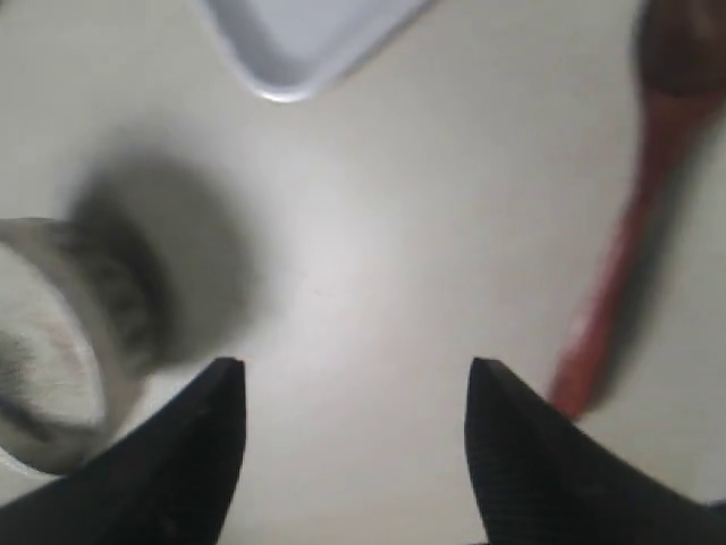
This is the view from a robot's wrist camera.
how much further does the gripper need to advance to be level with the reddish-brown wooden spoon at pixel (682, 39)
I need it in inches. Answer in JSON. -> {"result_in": 2.8}
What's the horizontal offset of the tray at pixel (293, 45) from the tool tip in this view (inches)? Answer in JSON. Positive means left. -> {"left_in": 1.0}
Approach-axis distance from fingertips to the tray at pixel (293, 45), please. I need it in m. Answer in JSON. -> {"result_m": 0.145}
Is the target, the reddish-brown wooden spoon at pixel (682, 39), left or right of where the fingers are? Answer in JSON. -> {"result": "right"}
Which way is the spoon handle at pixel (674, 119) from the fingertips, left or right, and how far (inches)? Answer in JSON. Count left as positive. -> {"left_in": -3.7}
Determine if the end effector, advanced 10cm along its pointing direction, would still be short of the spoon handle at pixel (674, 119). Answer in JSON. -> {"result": false}
